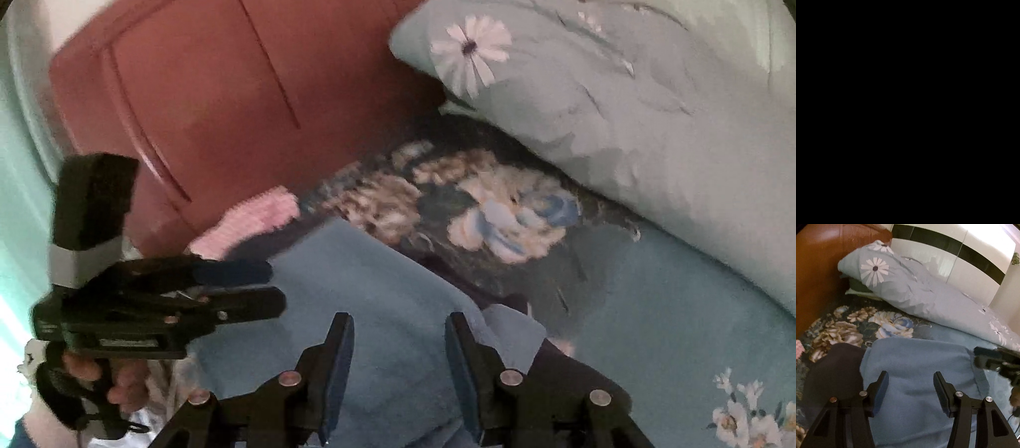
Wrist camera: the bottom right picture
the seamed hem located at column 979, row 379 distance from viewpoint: 0.139 meters
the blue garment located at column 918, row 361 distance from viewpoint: 0.152 meters
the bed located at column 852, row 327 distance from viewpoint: 0.373 meters
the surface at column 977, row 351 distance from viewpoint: 0.159 meters
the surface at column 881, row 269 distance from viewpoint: 0.392 meters
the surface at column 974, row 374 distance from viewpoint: 0.149 meters
